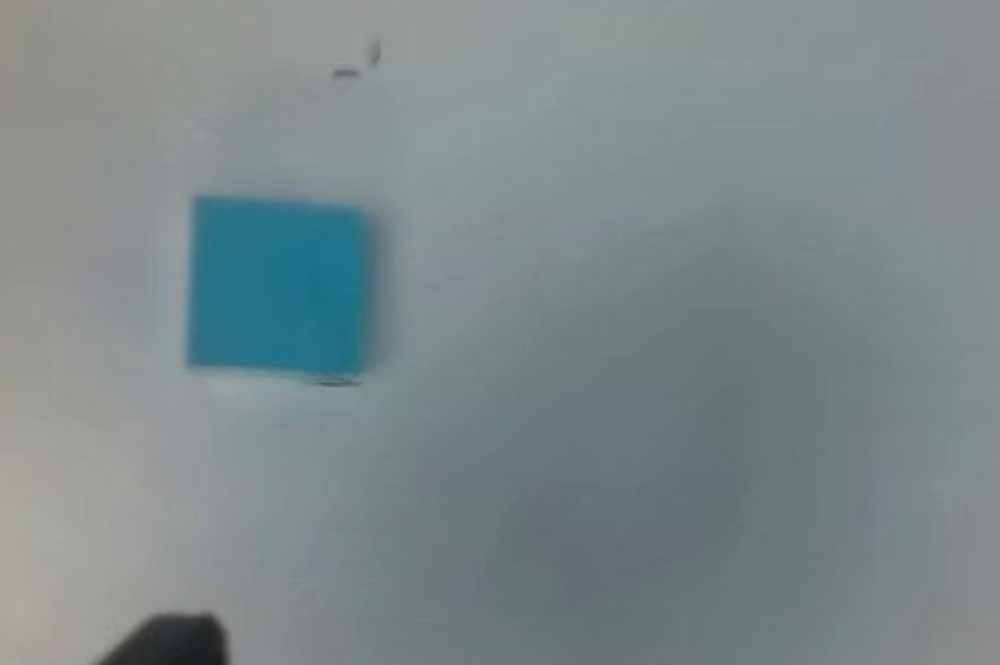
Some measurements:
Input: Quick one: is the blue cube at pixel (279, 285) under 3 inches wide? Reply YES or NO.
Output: YES
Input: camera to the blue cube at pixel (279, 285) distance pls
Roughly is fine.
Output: 33 centimetres
